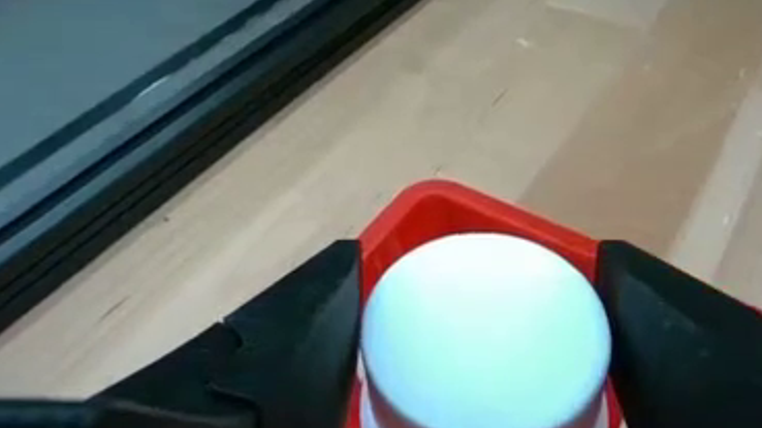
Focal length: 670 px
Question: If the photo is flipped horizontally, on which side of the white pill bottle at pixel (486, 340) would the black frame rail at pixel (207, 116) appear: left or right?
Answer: right

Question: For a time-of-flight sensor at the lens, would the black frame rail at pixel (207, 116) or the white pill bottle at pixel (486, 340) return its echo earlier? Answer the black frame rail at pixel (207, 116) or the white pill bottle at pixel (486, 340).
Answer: the white pill bottle

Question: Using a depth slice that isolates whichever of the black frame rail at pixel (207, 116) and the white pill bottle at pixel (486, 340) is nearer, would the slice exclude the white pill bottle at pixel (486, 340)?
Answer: no

